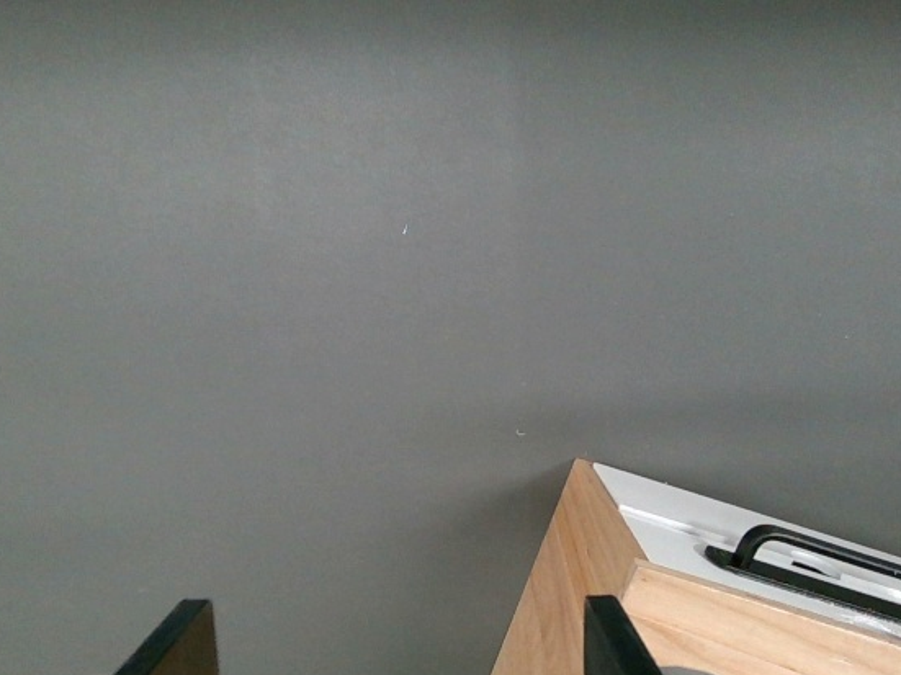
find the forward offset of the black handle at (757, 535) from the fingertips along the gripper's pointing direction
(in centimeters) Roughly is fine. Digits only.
25
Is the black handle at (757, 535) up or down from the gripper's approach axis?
down
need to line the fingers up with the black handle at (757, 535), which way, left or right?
right
